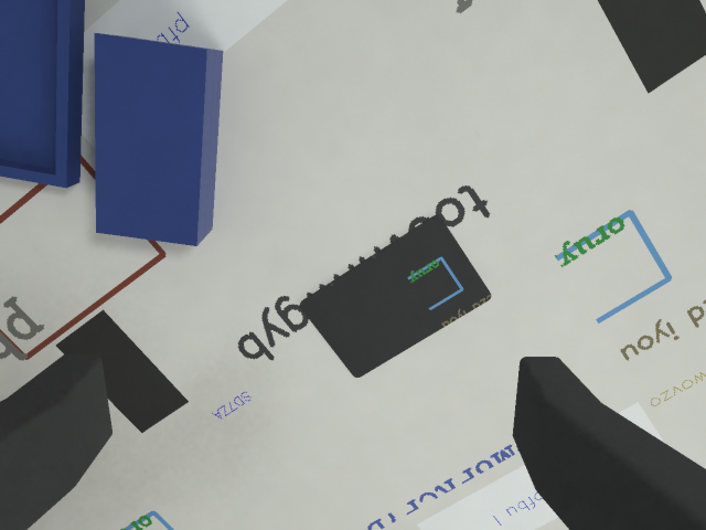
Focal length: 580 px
Gripper pointing at the block with under 0.03 meters of offset from its axis?
Answer:
Nope.
Would the hand remain short of the card following a 0.1 meters forward move along its axis?
Answer:
Yep.
How far laterally do the gripper fingers have to travel to be aligned with the card?
Answer:
Just about 0.028 meters right.
Which way should I jog the tool to line it up with the point at (531, 191), left or right?
Answer:
Right, that's it.
Gripper needs to face the point at (25, 41). What's the shift across and up/down?
Answer:
Move 0.141 meters left and 0.075 meters up to align with the point at (25, 41).
Robot, how far forward along the tool axis is the block from your fingertips?
Answer:
That'd be 0.150 meters.
Tell me if the tool tip is pointed at the point at (346, 18) with no more than 0.05 meters of miss.
Answer:
Nope.
What vertical jog, in the gripper frame, puts the fingertips in line with the point at (531, 191)?
Answer:
You need 0.007 meters up.
